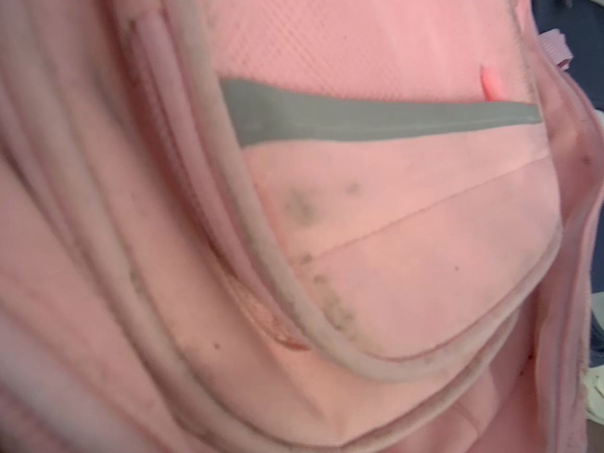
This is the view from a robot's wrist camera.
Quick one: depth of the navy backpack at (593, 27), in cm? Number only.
35.6
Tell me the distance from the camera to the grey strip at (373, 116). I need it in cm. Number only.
8.6
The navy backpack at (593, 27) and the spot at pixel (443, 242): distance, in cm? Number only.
36.7
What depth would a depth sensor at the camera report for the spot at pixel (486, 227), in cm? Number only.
13.1
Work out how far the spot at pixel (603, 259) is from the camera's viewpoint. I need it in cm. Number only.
31.8
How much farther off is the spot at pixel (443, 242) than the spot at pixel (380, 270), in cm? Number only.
2.2
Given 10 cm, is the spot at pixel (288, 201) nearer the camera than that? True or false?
True.
